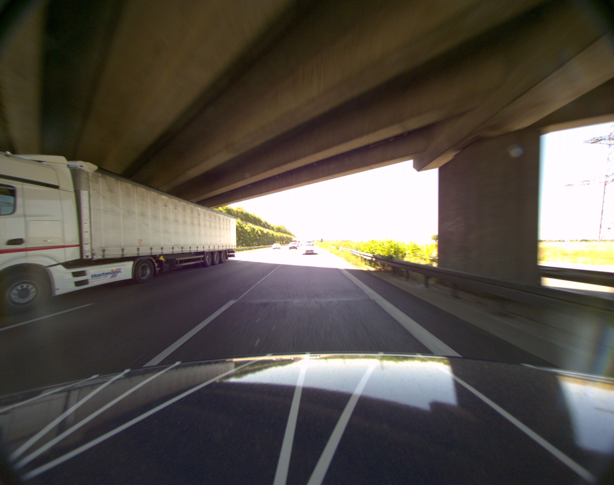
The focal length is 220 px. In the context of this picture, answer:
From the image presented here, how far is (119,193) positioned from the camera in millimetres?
7635

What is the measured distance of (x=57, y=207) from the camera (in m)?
5.77

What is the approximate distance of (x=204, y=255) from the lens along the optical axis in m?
14.0

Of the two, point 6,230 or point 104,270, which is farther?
point 104,270

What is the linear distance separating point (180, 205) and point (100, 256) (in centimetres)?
507

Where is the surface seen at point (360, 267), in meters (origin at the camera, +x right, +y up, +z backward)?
(2.99, -1.30, -12.22)

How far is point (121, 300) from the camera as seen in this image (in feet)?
21.9

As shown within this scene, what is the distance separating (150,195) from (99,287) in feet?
13.7

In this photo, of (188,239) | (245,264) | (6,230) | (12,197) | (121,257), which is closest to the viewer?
(6,230)

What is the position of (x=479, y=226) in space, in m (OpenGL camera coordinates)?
(4.27, 0.46, -5.38)

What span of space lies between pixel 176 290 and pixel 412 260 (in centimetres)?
1095

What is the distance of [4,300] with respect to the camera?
468 cm

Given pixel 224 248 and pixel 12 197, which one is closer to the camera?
pixel 12 197

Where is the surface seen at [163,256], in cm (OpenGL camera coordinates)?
(-662, -54, -985)

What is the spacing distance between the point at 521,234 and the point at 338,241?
26664mm

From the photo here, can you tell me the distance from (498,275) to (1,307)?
11.2 metres

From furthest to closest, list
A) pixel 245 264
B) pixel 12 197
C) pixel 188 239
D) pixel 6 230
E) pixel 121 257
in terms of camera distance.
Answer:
pixel 245 264
pixel 188 239
pixel 121 257
pixel 12 197
pixel 6 230

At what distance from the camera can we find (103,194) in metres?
7.04

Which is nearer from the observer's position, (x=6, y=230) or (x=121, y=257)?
(x=6, y=230)

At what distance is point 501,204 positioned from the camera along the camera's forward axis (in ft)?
16.5

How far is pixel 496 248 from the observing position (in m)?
5.10

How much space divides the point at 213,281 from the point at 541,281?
10.7 meters

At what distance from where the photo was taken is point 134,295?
7.26m
